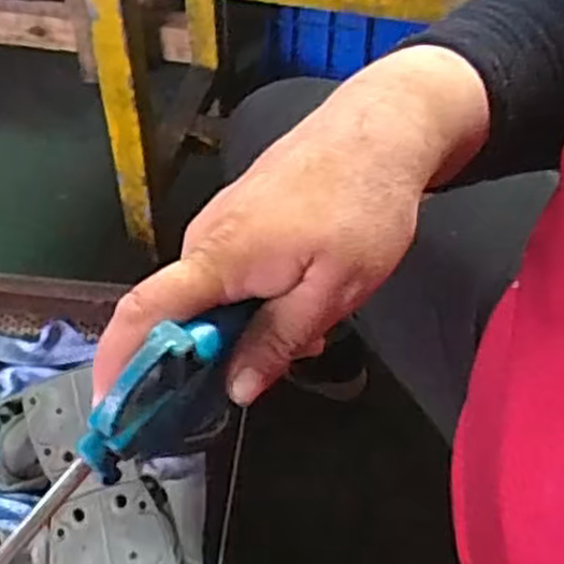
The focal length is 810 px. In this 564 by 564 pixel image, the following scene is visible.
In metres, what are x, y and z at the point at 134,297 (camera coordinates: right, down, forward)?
(-0.050, 0.004, 0.270)

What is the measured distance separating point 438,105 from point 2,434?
0.660 m

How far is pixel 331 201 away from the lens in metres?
0.278

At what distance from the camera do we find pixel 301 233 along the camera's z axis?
0.271 m

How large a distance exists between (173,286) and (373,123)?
9.5cm

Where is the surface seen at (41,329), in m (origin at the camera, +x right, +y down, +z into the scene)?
(-0.266, 0.050, 0.879)

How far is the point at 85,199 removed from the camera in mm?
1216

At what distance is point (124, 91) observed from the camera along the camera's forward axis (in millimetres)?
824

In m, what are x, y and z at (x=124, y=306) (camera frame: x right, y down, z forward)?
(-0.053, 0.008, 0.269)

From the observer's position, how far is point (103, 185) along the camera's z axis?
121.5 cm

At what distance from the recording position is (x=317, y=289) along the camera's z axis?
0.276 metres

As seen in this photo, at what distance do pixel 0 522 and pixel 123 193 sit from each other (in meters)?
0.403

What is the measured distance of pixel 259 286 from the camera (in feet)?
0.909

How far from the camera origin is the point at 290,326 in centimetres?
27.9

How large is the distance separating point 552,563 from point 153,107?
48.34 inches

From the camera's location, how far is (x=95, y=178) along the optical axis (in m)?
1.220
